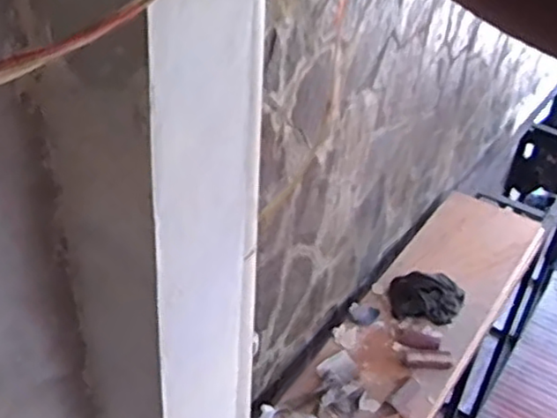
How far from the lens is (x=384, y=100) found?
1.447m

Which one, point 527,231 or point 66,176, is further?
point 527,231

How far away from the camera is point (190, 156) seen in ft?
2.228

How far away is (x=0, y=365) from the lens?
0.804m

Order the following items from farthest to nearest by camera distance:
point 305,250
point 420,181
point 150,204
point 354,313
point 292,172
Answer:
point 420,181, point 354,313, point 305,250, point 292,172, point 150,204

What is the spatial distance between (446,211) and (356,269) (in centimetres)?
52.0

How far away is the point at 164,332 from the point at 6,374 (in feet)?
0.662

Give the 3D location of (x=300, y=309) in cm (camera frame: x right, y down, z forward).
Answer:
(4.9, 22.9, 153.6)

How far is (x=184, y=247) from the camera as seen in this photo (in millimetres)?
751

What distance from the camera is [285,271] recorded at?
4.480 feet

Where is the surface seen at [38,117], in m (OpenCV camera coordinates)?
(-0.247, -0.094, 0.692)

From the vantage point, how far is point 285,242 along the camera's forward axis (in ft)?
4.235

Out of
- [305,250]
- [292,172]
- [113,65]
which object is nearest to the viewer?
[113,65]

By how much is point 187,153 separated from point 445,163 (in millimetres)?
1534

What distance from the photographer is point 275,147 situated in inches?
43.18

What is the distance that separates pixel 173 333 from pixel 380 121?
2.636 feet

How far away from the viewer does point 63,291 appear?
84.7 cm

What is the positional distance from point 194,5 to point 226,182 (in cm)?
23.0

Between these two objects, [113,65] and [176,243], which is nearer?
[113,65]

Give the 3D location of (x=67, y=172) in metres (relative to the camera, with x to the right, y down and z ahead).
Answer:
(-0.231, -0.040, 0.737)

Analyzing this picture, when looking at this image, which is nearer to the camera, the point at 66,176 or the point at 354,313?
the point at 66,176

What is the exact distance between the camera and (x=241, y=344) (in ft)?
3.422

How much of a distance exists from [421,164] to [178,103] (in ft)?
4.555
